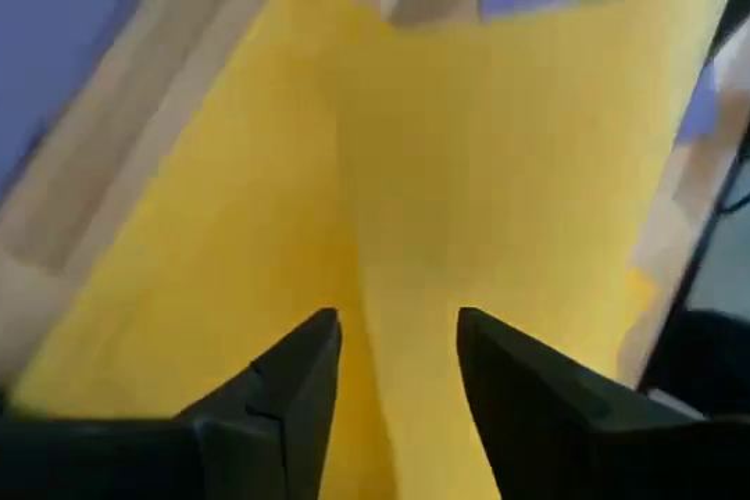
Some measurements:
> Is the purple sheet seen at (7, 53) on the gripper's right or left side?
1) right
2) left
2
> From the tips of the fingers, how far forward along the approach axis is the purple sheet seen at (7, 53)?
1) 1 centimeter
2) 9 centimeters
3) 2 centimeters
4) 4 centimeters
2
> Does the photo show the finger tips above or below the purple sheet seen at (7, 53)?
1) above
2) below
2
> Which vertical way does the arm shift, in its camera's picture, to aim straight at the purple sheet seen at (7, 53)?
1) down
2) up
2
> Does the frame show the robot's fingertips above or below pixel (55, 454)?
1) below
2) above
2
